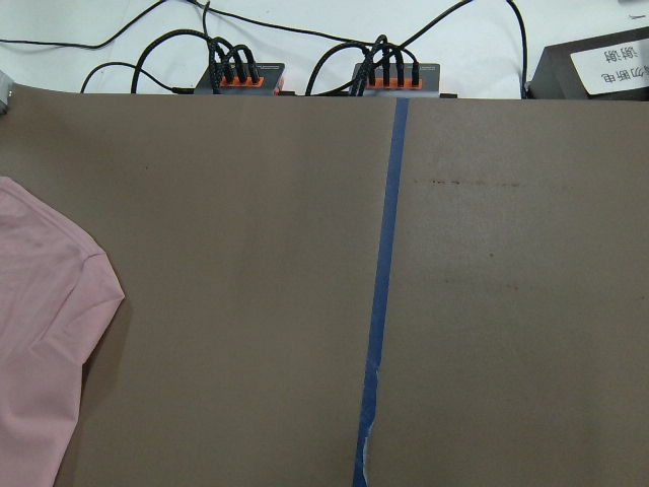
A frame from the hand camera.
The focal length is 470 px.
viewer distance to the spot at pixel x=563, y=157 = 358 mm
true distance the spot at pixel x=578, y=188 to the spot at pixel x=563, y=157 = 27 mm
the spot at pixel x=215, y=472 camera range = 315 mm
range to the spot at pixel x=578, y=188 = 348 mm
